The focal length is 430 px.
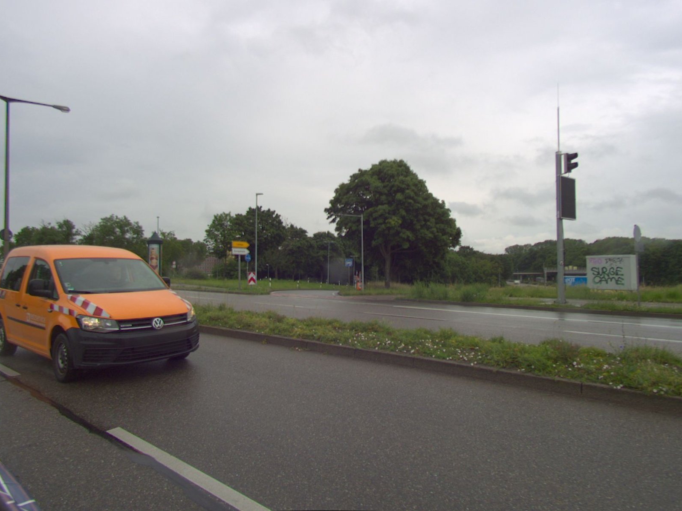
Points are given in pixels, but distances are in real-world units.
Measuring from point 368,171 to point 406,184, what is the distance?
5.59m

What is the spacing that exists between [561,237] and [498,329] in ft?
31.5

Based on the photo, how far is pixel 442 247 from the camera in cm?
4180

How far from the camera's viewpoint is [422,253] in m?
45.5

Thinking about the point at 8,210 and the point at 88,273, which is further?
the point at 8,210

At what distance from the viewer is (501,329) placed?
998cm

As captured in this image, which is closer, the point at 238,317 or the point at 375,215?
the point at 238,317

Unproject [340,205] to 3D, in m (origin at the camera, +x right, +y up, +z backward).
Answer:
(0.00, 4.62, -40.56)

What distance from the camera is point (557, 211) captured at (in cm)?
1731

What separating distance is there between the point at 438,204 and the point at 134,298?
35.3 meters

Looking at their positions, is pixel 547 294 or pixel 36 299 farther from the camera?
pixel 547 294

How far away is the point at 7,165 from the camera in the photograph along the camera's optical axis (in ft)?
70.7

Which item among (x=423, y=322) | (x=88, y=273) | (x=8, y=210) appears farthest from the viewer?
(x=8, y=210)

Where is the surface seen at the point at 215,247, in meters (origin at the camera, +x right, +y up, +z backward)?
(-20.64, 1.29, -69.62)

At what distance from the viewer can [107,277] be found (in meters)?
7.93

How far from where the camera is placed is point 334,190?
4379 centimetres

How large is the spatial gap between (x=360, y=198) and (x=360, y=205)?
24.0ft

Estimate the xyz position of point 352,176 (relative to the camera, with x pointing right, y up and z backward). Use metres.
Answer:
(1.09, 7.10, -39.58)

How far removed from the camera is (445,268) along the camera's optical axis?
48.3 metres

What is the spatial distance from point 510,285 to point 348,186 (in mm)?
16964

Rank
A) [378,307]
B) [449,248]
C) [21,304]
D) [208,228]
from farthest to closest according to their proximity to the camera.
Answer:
[208,228] > [449,248] > [378,307] > [21,304]

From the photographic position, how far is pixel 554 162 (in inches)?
698

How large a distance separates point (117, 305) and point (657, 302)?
67.2ft
